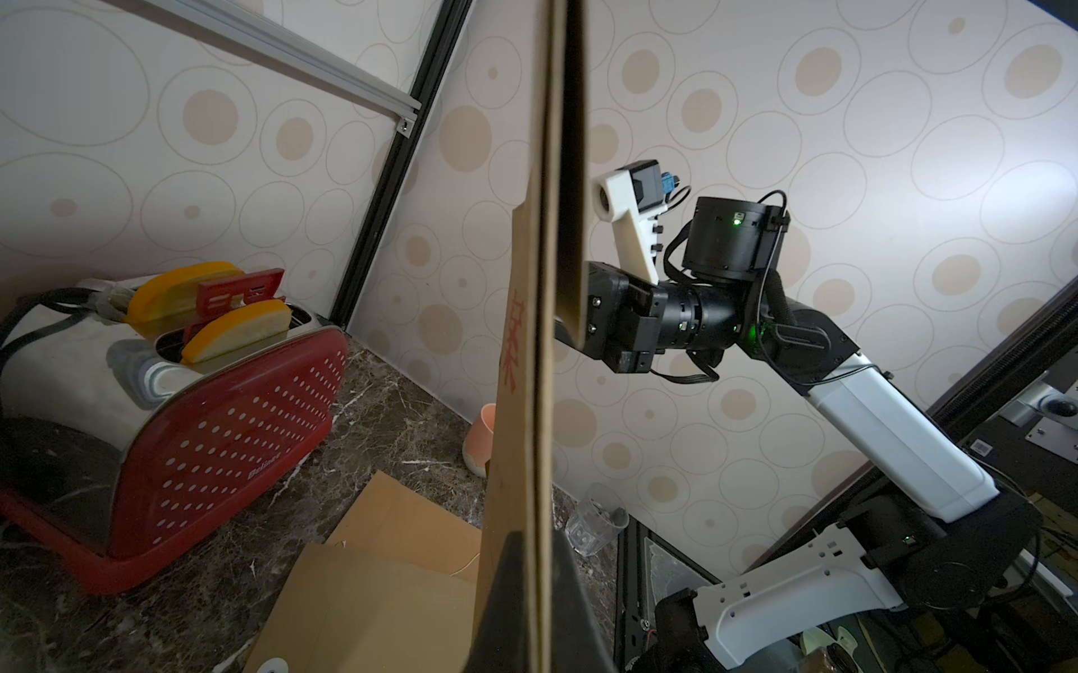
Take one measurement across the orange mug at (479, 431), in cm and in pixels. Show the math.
Real span ≈ 11.2 cm
Edge pixels: (473, 473), (483, 406)
Span in pixels = √((483 − 473)² + (473 − 406)²) = 68 px
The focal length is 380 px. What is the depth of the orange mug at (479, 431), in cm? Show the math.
Depth = focal length × real span ÷ span in pixels = 380 × 11.2 ÷ 68 = 62.6 cm
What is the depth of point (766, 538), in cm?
74.7
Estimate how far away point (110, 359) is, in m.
0.297
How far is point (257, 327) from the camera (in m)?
0.359
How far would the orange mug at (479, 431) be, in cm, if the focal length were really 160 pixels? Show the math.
Depth = focal length × real span ÷ span in pixels = 160 × 11.2 ÷ 68 = 26.4 cm
